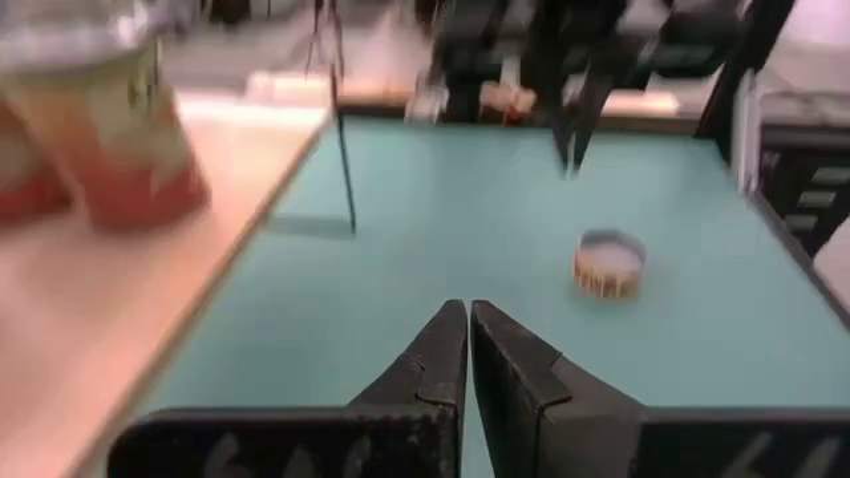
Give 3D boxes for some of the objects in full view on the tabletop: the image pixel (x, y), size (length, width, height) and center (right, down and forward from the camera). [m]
- roll of tape: [607, 263], [0.068, 0.061, 0.030], [0.173, 0.026, 0.406] m

